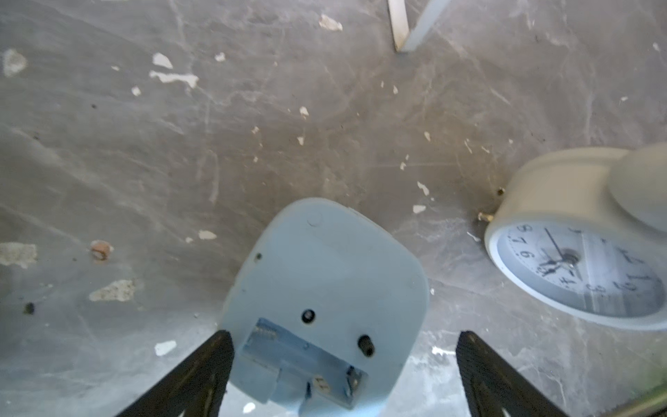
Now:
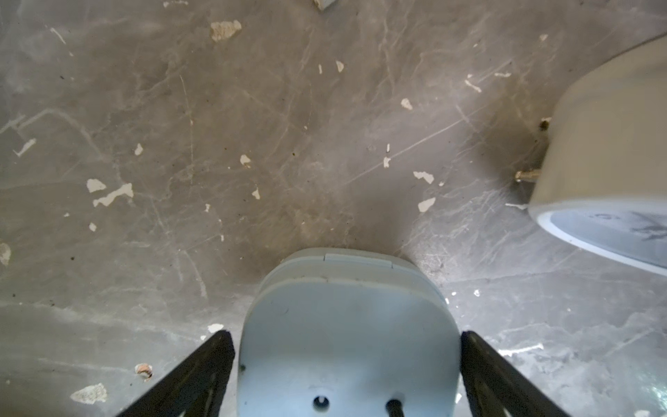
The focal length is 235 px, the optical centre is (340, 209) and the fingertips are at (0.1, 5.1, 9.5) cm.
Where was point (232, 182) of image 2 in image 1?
[285, 121]
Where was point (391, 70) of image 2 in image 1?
[425, 110]
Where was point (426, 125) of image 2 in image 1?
[435, 156]
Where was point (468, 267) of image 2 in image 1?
[432, 268]
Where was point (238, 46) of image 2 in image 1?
[334, 38]
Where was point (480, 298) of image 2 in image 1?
[433, 296]
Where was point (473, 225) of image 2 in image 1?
[444, 237]
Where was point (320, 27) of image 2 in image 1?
[391, 60]
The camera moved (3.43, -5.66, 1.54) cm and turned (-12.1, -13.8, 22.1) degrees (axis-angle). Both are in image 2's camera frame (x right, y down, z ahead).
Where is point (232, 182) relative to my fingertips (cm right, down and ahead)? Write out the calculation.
In image 1: (285, 121)
Lens distortion: small
Without the rotation = (285, 121) rotated by (12.1, 13.8, -22.1) degrees = (299, 84)
Disparity in y = 84 - 182 = -98 px
Pixels from centre = 84 - 209 = -125 px
Depth = (focal length * move down - pixels from centre * move ahead) / disparity = (235 * (-5.66) - (-125) * 1.54) / (-98) = (-1330.1 - (-192.5)) / (-98) = -1137.6 / (-98) = 11.6 cm
Right of the camera = (x - centre x) * depth / focal length = (232 - 340) * 11.6 / 235 = -5.3 cm
Down from the camera = (y - centre y) * depth / focal length = (182 - 209) * 11.6 / 235 = -1.3 cm
Offset = (right, down, depth) - fingertips = (-5.3, -1.3, 11.6) - (0.1, 5.1, 9.5) = (-5.4, -6.4, 2.1) cm
Between the fingers? no
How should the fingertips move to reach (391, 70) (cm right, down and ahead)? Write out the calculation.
In image 1: (425, 110)
Lens distortion: small
Without the rotation = (425, 110) rotated by (12.1, 13.8, -22.1) degrees = (445, -17)
Disparity in y = -17 - 70 = -87 px
Pixels from centre = -17 - 209 = -226 px
Depth = (focal length * move down - pixels from centre * move ahead) / disparity = (235 * (-5.66) - (-226) * 1.54) / (-87) = (-1330.1 - (-348.04)) / (-87) = -982.06 / (-87) = 11.3 cm
Right of the camera ~ 2.5 cm
Down from the camera ~ -6.3 cm
Offset = (right, down, depth) - fingertips = (2.5, -6.3, 11.3) - (0.1, 5.1, 9.5) = (2.4, -11.4, 1.8) cm
Between the fingers? no
